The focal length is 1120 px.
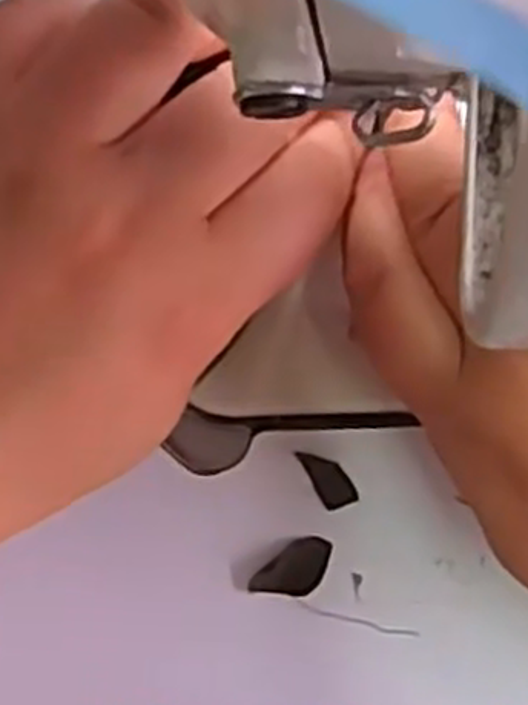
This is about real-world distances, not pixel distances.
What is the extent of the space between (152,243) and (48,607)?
4.41 inches

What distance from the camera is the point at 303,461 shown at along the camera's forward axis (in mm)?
276

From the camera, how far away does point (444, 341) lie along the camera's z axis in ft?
0.733

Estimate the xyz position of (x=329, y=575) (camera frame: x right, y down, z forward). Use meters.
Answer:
(0.016, 0.056, 0.277)

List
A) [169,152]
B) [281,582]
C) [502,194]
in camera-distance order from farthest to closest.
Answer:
1. [281,582]
2. [169,152]
3. [502,194]

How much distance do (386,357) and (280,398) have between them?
51 millimetres

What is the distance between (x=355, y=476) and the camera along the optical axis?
27.6 centimetres

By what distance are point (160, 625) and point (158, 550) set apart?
19 millimetres

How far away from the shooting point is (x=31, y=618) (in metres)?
0.280

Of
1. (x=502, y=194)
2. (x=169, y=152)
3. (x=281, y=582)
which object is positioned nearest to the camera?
(x=502, y=194)

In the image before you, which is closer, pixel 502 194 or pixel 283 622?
pixel 502 194

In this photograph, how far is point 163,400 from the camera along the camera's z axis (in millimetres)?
228

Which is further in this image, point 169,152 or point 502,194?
point 169,152

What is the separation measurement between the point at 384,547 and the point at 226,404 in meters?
0.053

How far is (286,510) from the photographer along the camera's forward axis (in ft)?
0.911

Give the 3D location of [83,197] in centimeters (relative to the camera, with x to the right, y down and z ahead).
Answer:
(-3.3, -2.8, 21.3)

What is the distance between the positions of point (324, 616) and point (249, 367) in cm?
6.5

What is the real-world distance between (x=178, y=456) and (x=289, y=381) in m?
0.034

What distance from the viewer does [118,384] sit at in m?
0.217

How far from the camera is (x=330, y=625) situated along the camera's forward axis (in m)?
0.277

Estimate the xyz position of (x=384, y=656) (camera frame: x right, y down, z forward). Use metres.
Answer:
(0.031, 0.077, 0.276)

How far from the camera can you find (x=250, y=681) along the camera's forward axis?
0.278m
